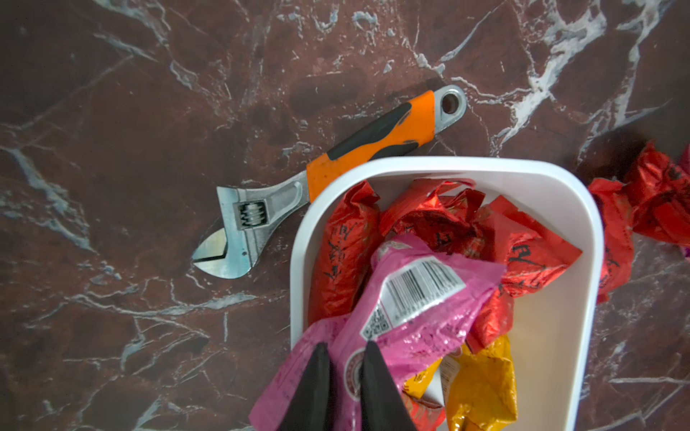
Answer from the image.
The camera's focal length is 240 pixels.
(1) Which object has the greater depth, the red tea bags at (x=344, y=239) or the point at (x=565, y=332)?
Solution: the point at (x=565, y=332)
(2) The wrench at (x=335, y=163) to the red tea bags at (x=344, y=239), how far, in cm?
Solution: 5.4 cm
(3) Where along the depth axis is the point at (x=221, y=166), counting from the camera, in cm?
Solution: 15.8 cm
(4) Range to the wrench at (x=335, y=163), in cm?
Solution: 15.4 cm
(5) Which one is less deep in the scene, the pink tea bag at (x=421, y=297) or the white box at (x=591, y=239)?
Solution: the pink tea bag
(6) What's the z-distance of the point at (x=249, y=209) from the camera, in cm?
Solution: 15.3 cm
